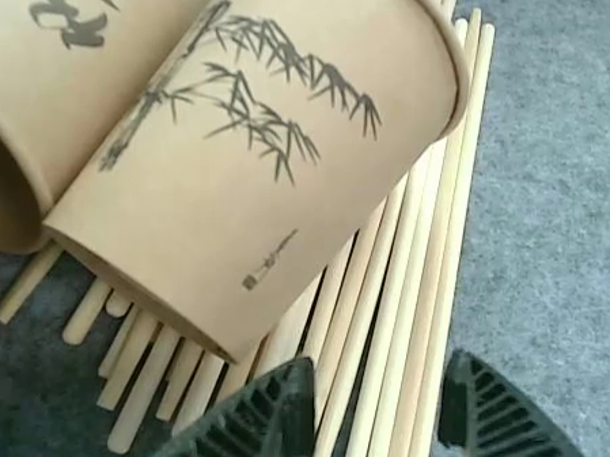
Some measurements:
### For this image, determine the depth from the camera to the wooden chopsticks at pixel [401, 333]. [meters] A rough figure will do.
~0.17 m

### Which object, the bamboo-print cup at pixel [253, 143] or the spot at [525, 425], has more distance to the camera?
The bamboo-print cup at pixel [253, 143]

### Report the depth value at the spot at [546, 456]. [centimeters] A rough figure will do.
~9 cm

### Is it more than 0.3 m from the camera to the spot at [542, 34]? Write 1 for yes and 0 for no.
0

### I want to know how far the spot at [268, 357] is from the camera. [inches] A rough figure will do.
~6 in

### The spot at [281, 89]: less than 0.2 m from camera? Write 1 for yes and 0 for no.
1

